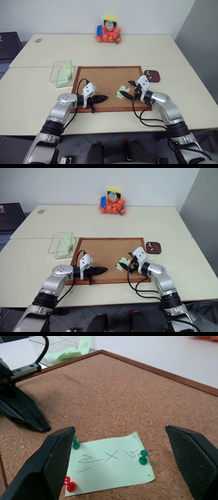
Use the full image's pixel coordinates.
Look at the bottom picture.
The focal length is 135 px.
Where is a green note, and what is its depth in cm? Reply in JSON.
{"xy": [111, 464], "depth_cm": 12.5}
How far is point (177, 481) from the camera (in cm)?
11.0
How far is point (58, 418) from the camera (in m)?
0.175
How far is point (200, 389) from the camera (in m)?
0.201
